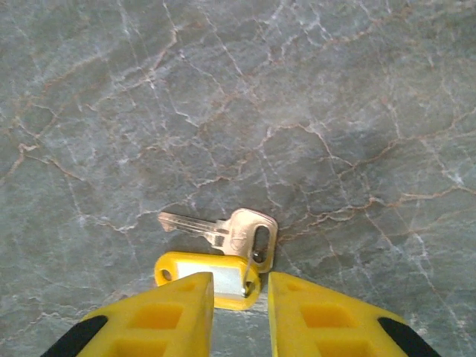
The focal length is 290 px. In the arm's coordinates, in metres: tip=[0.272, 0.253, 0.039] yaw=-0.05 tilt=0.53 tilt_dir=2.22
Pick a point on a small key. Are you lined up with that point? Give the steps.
Small key: pixel (230, 236)
Spot straight below the gripper: (261, 264)
Gap right in the picture ≈ -0.013 m
Gap up in the picture ≈ 0.009 m
Picture right, in the arm's axes = (cos(yaw), sin(yaw)) = (cos(-0.05), sin(-0.05)) = (0.999, -0.050)
Picture up, in the arm's axes = (-sin(yaw), cos(yaw)) = (0.050, 0.999)
Move = gap right × picture right + gap up × picture up = -0.013 × (0.999, -0.050) + 0.009 × (0.050, 0.999) = (-0.013, 0.010) m
New position = tip + move = (0.272, 0.253) + (-0.013, 0.010) = (0.259, 0.263) m
Distance to move = √((-0.013)² + 0.010²) = 0.016 m
Lined up (within 0.02 m)? 0.016 < 0.02, so yes
